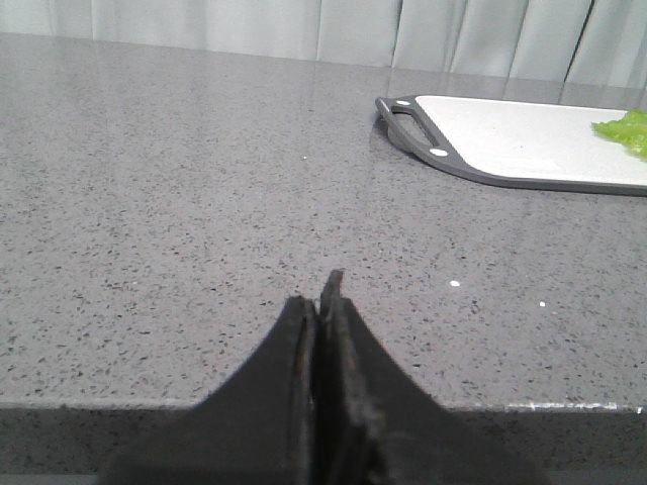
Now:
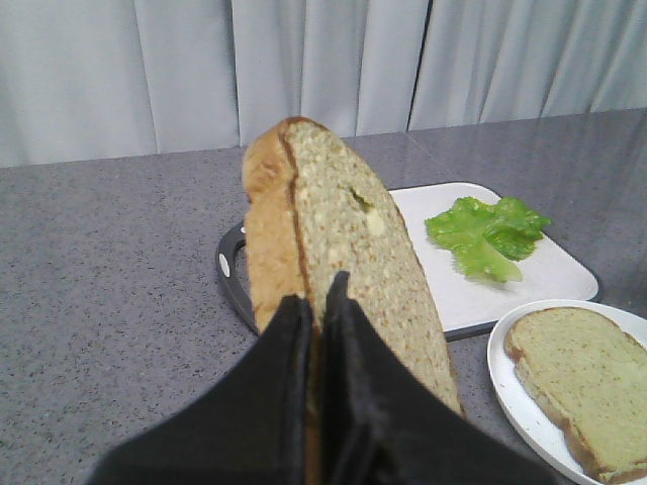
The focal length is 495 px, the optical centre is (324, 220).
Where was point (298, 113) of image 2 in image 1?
[455, 43]
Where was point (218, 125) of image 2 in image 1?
[377, 41]
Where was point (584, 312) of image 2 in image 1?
out of view
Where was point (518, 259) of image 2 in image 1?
out of view
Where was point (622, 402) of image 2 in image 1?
out of view
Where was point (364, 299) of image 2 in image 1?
out of view
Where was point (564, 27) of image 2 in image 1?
out of view
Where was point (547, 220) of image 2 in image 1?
out of view
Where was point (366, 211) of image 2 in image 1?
out of view
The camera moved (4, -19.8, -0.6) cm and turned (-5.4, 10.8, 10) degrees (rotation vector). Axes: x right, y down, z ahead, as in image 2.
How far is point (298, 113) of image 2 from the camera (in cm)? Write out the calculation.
Match in image 1: (455, 43)
Lens distortion: small
With the camera's turn undone = (455, 43) rotated by (5.4, -10.8, -10) degrees = (326, -19)
Parallax in y = -19 - 113 = -132 px
Pixels from centre = -19 - 220 = -239 px
Depth = (focal length · move down - pixels from centre · move ahead) / parallax = (495 · (-19.8) - (-239) · (-0.6)) / (-132) = (-9801 - 143.4) / (-132) = -9944.4 / (-132) = 75.3 cm
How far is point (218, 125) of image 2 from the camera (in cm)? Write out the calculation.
Match in image 1: (377, 41)
Lens distortion: small
With the camera's turn undone = (377, 41) rotated by (5.4, -10.8, -10) degrees = (246, -13)
Parallax in y = -13 - 125 = -138 px
Pixels from centre = -13 - 220 = -233 px
Depth = (focal length · move down - pixels from centre · move ahead) / parallax = (495 · (-19.8) - (-233) · (-0.6)) / (-138) = (-9801 - 139.8) / (-138) = -9940.8 / (-138) = 72.0 cm
